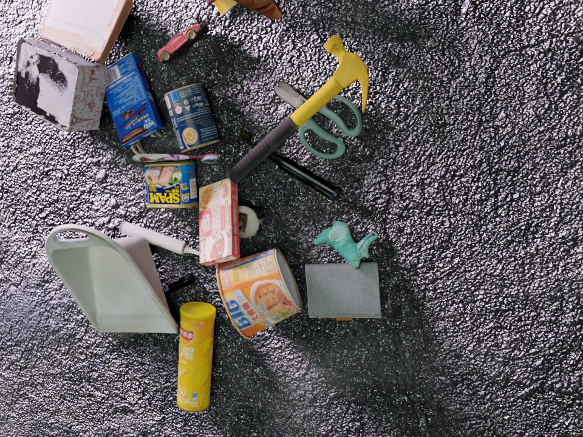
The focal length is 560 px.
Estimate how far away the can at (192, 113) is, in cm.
101.3
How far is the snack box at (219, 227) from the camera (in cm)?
101.9
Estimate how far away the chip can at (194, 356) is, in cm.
112.2
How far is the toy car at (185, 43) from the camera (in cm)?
100.2
